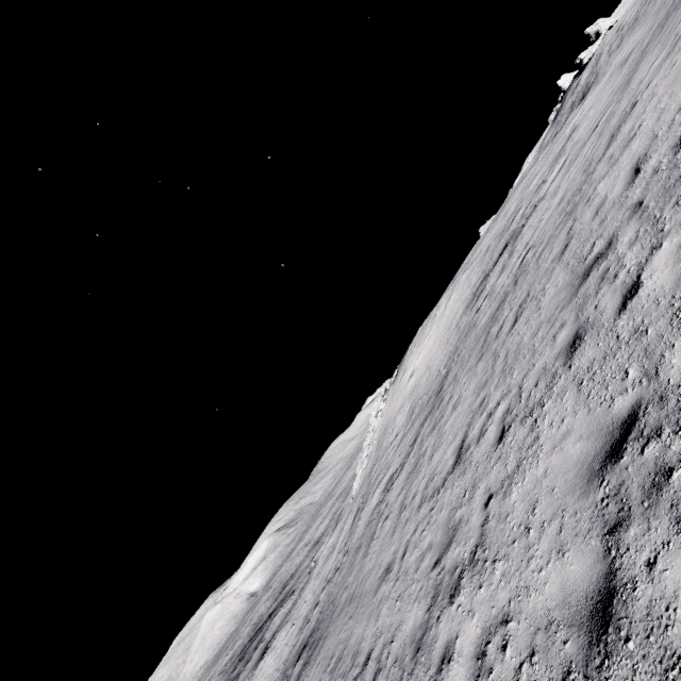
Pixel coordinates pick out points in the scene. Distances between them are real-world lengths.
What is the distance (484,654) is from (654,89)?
12.4 m

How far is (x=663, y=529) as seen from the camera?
289 centimetres

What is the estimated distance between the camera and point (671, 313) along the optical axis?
13.1 ft

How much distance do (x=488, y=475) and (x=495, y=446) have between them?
63 centimetres

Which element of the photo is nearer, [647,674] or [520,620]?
[647,674]

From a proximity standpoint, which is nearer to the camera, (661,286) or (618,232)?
(661,286)

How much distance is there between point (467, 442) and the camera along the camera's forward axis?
8.52 meters

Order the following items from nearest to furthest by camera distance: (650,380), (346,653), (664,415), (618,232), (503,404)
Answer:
(664,415), (650,380), (618,232), (503,404), (346,653)

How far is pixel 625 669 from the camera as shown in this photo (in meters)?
2.65

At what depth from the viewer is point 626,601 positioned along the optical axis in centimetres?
289

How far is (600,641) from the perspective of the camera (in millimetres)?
2939

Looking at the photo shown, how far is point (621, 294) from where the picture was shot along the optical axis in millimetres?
5184

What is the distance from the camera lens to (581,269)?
709cm

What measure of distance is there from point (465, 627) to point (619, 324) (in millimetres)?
4874

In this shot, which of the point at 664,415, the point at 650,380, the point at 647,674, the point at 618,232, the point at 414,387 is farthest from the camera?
the point at 414,387

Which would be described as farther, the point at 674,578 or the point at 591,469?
the point at 591,469

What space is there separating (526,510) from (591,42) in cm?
7528

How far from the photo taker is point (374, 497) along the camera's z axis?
1764 centimetres

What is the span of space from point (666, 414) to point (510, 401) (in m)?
3.87

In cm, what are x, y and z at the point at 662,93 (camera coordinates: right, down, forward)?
(732, -563, 775)

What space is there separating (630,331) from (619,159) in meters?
6.28

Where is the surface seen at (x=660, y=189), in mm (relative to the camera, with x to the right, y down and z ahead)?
(5297, -2494, 5641)

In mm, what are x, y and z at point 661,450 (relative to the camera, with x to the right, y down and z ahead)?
(3082, 1058, 3271)
